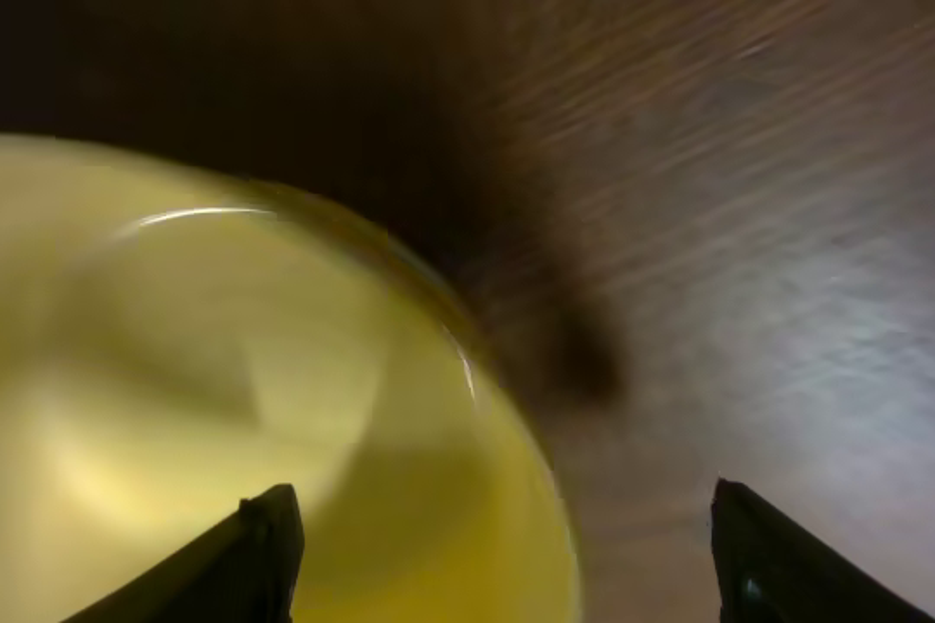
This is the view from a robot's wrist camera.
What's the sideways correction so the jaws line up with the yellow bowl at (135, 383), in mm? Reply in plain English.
With respect to the gripper tips, the lateral displacement of the yellow bowl at (135, 383) is 73 mm left.
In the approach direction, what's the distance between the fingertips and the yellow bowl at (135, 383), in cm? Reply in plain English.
The along-axis distance from the fingertips to the yellow bowl at (135, 383) works out to 2.5 cm.
